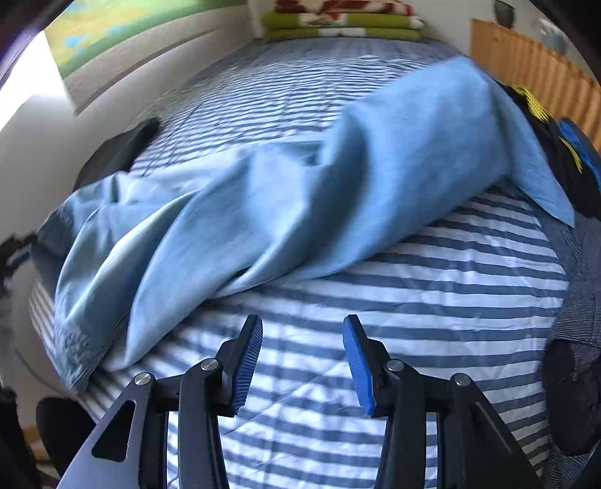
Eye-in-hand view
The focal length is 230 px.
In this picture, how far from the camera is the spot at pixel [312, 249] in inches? 7.3
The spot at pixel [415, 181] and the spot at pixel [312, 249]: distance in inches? 3.9
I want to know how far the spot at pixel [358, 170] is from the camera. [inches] 6.7
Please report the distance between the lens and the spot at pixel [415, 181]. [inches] 6.1
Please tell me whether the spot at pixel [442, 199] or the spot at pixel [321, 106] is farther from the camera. spot at pixel [321, 106]
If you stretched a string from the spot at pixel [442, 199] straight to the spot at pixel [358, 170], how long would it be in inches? 3.0
